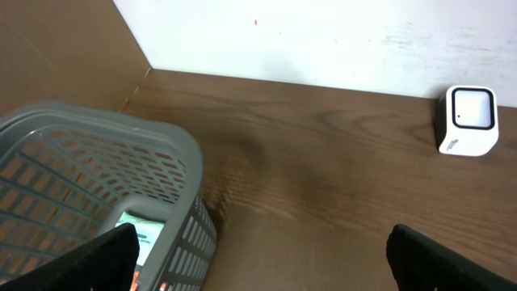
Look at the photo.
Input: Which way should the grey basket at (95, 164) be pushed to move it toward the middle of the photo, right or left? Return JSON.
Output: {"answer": "right"}
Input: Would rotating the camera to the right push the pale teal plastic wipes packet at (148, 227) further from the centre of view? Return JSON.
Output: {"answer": "yes"}
